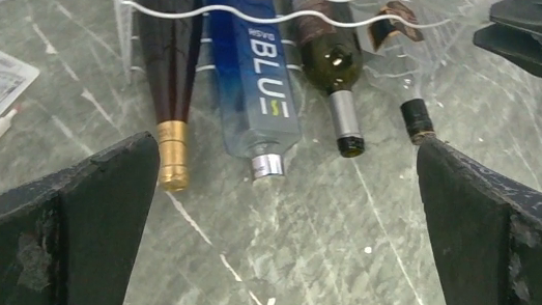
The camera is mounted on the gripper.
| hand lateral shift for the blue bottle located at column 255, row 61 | 5 centimeters to the left. |
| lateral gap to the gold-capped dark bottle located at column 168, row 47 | 14 centimeters to the left. |
